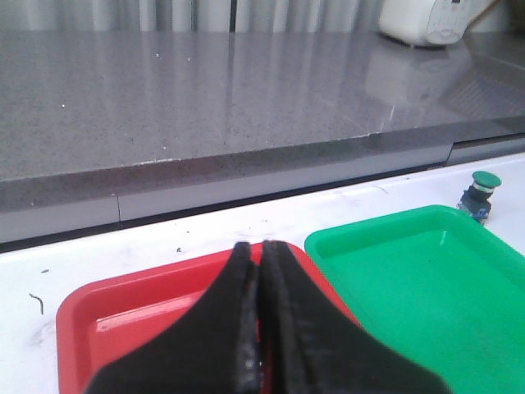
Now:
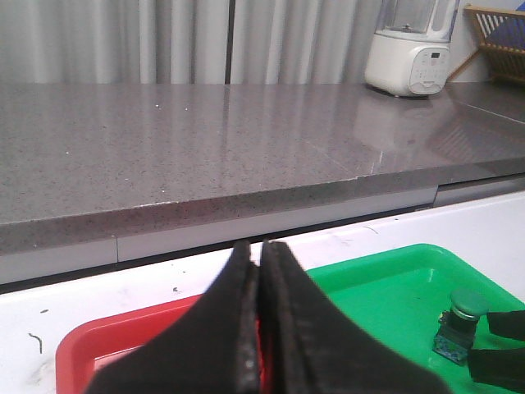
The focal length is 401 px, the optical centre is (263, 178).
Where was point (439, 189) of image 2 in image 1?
[453, 147]
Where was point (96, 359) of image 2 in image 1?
[99, 320]
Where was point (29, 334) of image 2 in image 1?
[30, 295]
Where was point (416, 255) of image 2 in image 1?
[428, 217]
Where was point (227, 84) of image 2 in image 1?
[232, 32]
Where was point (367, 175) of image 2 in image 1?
[380, 131]
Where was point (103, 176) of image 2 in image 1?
[101, 132]
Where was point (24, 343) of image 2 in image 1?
[24, 304]
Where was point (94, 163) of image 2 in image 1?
[92, 117]
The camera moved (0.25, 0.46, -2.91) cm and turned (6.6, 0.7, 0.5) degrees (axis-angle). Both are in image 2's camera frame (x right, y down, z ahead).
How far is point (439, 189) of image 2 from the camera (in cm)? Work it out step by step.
In image 1: (453, 147)
Lens distortion: small
Corrected for the turn = (453, 147) rotated by (-6.6, -0.7, -0.5) degrees = (446, 192)
Shift in x = 446 - 439 = 7 px, too small to triangulate
Estimated depth ≈ 76.1 cm
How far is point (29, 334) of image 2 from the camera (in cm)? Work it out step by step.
In image 1: (30, 295)
Lens distortion: small
Corrected for the turn = (30, 295) rotated by (-6.6, -0.7, -0.5) degrees = (15, 350)
Shift in y = 350 - 334 = 16 px
Pixels from centre = 350 - 178 = 172 px
Depth = (focal length × move down - pixels from centre × move ahead) / shift = (401 × 0.46 - 172 × (-2.91)) / 16 = (184.46 - (-500.52)) / 16 = 684.98 / 16 = 42.8 cm
